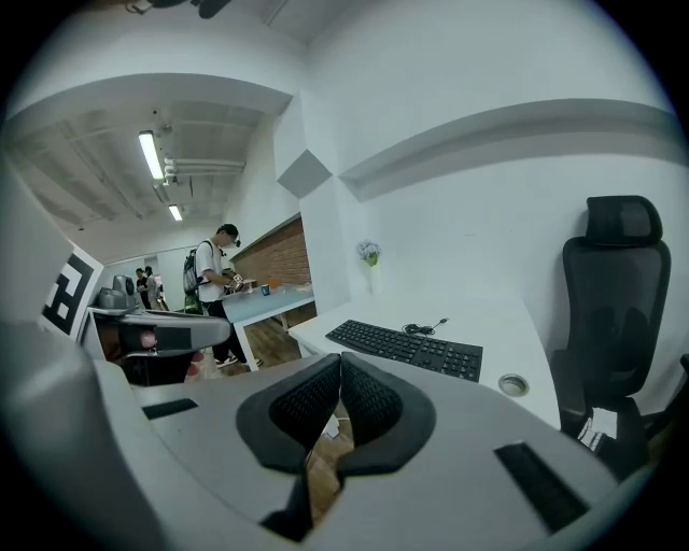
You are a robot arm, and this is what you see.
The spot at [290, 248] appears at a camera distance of 69.1 in.
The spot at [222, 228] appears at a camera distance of 62.1 in.
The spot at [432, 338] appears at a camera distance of 15.7 in.
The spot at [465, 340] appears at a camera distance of 14.4 in.
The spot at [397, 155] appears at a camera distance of 26.9 in.
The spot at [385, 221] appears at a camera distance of 34.4 in.
